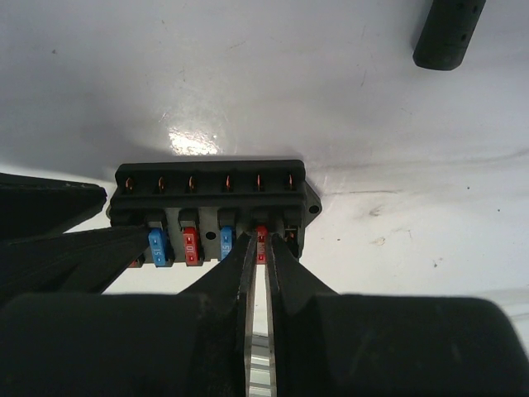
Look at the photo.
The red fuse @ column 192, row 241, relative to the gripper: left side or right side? left
